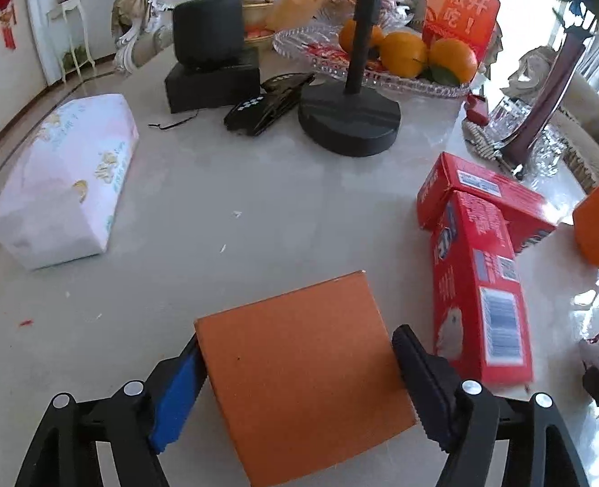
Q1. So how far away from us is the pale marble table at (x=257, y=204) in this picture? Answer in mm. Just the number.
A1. 187

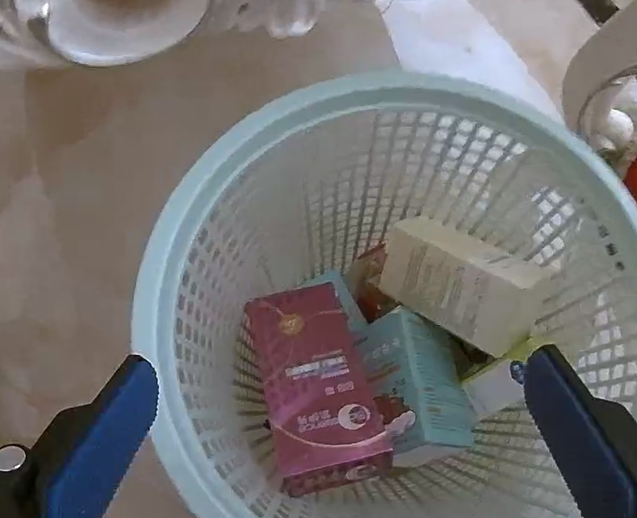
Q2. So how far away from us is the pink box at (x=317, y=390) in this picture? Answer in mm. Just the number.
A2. 254

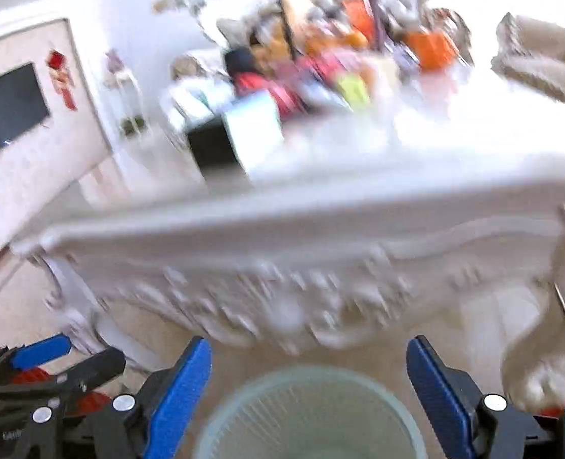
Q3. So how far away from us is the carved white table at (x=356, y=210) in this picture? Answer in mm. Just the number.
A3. 186

